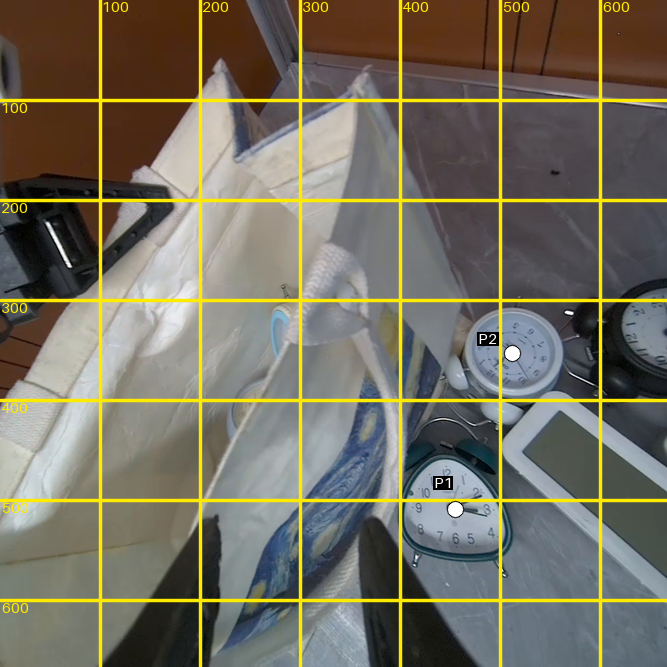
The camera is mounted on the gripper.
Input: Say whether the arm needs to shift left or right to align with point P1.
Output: right
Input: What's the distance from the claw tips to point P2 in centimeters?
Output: 31.2 cm
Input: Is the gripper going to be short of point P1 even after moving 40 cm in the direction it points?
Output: no
